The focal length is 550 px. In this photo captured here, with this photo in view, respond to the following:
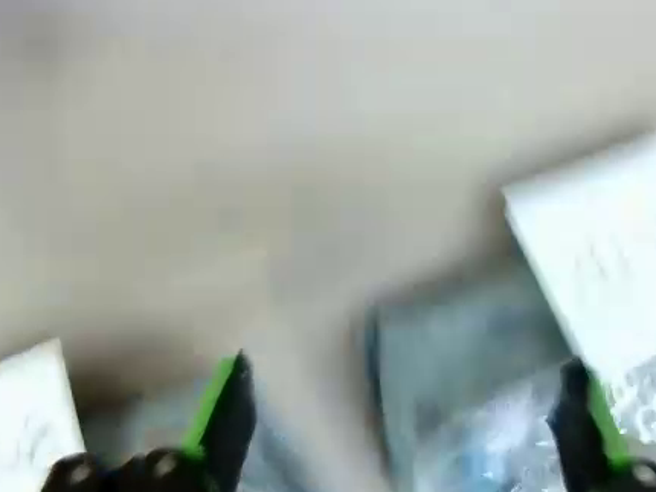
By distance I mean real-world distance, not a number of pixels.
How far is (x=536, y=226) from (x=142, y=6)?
199 mm

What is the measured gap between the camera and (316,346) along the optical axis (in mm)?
307

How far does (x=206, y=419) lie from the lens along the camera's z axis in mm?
117

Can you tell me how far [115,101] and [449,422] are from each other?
193mm

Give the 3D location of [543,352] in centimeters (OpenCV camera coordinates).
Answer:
(9.6, 4.8, 23.2)

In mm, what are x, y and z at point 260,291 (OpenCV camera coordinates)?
(-35, 23, 279)

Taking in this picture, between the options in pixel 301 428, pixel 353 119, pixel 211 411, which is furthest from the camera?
pixel 301 428

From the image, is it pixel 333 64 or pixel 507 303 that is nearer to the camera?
pixel 333 64

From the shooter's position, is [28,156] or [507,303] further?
[507,303]

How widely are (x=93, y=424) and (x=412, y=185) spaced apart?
212 mm

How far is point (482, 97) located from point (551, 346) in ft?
0.403

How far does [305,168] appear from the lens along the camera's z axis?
0.827 feet

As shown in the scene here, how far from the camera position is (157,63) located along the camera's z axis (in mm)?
211

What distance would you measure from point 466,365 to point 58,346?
197 millimetres

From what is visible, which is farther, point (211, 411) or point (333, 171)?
point (333, 171)

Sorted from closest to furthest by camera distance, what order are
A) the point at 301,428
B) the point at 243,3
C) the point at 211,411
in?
the point at 211,411
the point at 243,3
the point at 301,428

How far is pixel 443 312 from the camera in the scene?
26.9 cm

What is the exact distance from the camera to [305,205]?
26.2 centimetres

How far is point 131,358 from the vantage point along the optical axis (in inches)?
10.98

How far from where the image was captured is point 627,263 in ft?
0.775

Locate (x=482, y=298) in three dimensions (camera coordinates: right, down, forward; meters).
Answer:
(0.077, 0.026, 0.268)

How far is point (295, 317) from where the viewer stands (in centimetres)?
29.3

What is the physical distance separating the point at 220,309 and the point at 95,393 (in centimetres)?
9.0
